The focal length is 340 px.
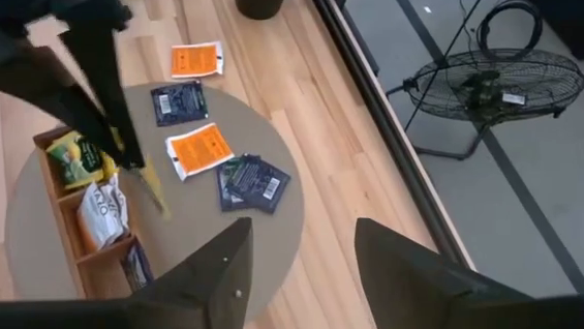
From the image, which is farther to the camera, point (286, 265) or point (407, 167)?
point (407, 167)

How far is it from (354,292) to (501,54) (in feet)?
4.099

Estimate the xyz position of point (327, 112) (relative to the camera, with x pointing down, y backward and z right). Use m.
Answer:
(-0.082, -0.535, 0.055)

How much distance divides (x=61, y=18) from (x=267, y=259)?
35.3 cm

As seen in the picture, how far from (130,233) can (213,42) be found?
339 millimetres

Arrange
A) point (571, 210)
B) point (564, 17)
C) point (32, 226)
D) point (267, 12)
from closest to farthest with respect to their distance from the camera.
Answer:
point (32, 226)
point (267, 12)
point (571, 210)
point (564, 17)

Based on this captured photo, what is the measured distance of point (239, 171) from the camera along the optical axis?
1.523 ft

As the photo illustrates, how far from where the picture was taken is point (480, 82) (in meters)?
1.254

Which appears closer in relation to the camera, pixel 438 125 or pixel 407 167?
pixel 407 167

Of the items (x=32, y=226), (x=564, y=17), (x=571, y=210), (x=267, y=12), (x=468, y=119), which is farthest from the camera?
(x=564, y=17)

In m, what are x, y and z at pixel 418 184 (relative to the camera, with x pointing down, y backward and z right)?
(0.029, -0.492, 0.182)

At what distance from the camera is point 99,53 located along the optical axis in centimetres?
14.2

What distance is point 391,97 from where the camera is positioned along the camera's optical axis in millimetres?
1584

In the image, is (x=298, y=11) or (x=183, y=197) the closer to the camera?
(x=183, y=197)

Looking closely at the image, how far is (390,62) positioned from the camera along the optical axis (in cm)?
171.4

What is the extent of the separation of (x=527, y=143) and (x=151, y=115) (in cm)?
175.6

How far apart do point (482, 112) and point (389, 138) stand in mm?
953

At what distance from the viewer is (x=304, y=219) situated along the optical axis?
0.457 m

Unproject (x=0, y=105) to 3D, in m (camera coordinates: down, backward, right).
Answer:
(-0.085, -0.456, -0.416)

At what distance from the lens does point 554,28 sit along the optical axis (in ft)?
6.456

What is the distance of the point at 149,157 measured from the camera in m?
0.458

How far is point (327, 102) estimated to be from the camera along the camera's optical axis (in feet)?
1.778

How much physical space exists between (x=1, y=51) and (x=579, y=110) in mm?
2289
